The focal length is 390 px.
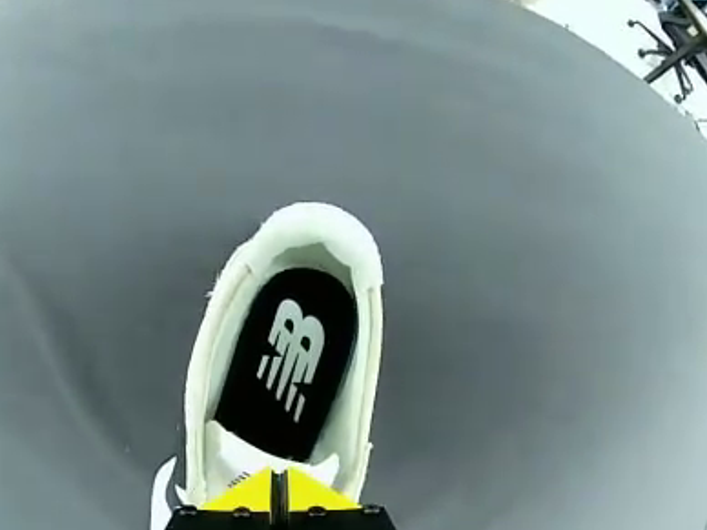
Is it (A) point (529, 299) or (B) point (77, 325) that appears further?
(A) point (529, 299)

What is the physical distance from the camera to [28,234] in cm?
21.1

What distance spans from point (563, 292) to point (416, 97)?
194mm

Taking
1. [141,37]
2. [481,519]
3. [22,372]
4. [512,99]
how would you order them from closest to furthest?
1. [22,372]
2. [481,519]
3. [141,37]
4. [512,99]

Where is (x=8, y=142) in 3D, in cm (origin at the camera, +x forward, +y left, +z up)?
(22.0, 28.4, 12.3)

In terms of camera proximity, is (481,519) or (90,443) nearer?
(90,443)

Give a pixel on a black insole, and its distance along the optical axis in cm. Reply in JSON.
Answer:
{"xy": [288, 359], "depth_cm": 19.2}

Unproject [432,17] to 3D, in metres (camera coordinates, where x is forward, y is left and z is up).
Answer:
(0.320, -0.089, 0.246)

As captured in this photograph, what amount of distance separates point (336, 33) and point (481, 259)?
220 millimetres

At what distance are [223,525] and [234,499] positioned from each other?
0.044 feet

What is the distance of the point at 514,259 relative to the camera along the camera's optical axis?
27.8cm

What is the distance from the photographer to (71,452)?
7.38 inches

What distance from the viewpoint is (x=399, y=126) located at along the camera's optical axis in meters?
0.281

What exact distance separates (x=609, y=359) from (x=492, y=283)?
148 mm

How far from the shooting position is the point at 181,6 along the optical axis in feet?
0.899

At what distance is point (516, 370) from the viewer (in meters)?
0.262

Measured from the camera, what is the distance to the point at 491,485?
242 millimetres

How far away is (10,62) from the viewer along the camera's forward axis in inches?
9.19
